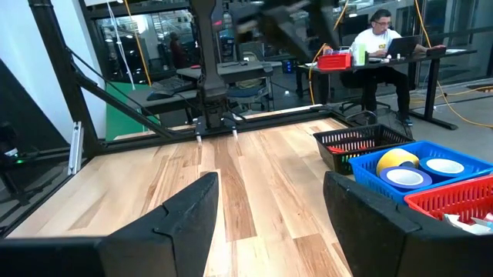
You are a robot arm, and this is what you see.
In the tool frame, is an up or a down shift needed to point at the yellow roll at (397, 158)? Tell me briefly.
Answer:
You'd move down.
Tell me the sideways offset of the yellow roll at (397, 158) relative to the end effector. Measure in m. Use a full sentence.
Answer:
Centering the tool tip on the yellow roll at (397, 158) calls for a sideways translation of 0.214m right.
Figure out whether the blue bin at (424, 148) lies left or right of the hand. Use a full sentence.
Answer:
Relative to the end effector, the blue bin at (424, 148) falls on the right.
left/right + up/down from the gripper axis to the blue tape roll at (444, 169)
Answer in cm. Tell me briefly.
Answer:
Shift 25.9cm right and 10.5cm down.
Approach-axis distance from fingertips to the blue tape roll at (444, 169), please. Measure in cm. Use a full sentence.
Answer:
Along the tool axis, the blue tape roll at (444, 169) sits beyond the tool tip by 21.3cm.
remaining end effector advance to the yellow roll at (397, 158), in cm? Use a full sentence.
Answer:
For the fingertips to be even with the yellow roll at (397, 158), the arm must advance 25.0cm.
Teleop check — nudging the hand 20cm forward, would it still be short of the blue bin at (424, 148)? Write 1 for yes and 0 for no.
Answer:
1
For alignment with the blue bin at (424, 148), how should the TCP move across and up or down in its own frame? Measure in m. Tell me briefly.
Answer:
Move the gripper 0.281m right and 0.105m down.
